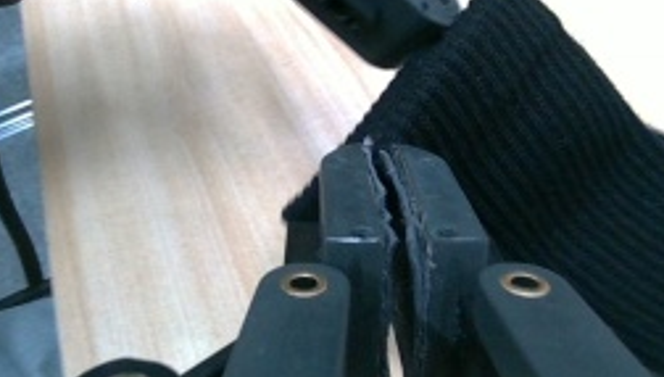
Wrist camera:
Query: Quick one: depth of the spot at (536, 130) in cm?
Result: 12.9 cm
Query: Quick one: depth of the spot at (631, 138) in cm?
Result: 14.0 cm
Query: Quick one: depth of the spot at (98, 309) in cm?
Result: 16.7 cm
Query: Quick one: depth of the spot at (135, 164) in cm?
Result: 20.0 cm
